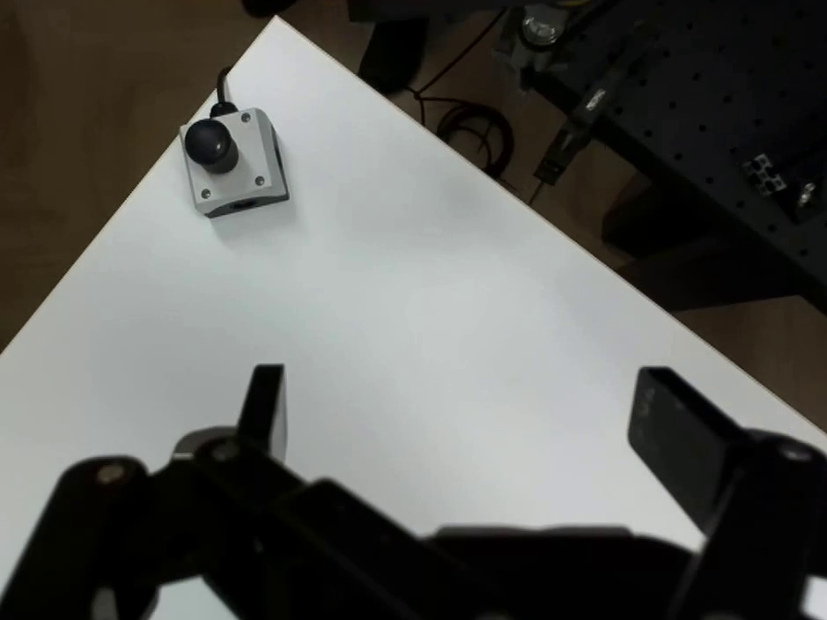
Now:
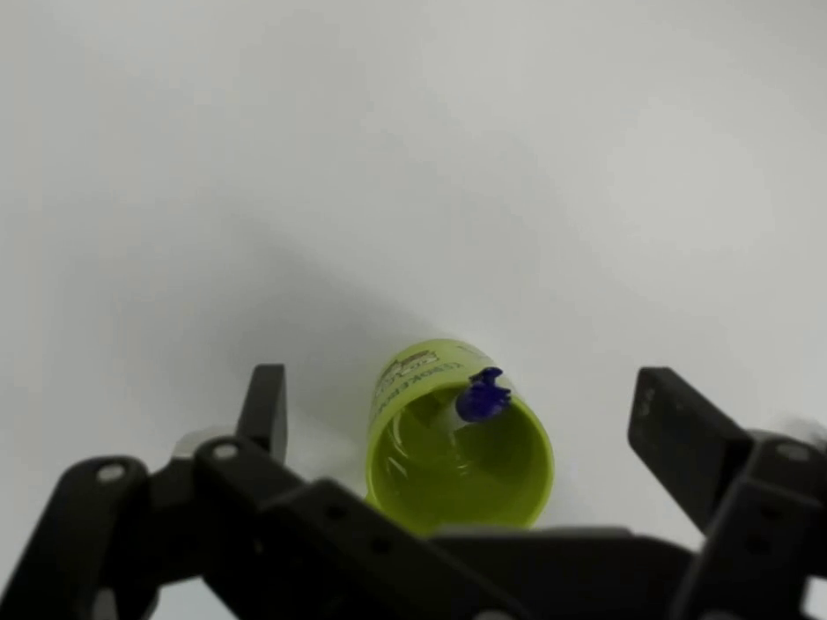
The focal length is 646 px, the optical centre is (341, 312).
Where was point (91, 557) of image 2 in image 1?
on the gripper
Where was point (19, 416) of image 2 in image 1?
out of view
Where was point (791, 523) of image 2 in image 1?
on the gripper
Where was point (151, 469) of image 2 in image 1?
on the gripper
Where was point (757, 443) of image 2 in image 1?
on the gripper
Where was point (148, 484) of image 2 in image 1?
on the gripper
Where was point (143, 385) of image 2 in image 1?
out of view
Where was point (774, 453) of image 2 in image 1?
on the gripper
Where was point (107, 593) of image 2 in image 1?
on the gripper
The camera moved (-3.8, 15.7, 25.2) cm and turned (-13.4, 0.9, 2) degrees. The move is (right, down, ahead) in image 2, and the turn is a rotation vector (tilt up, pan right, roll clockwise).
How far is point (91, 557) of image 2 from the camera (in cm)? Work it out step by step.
Match in image 1: it moves with the camera, so can't triangulate
Depth ≈ 8.9 cm
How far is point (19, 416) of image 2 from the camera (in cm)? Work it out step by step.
Match in image 1: out of view, so can't triangulate
Depth ≈ 41.2 cm
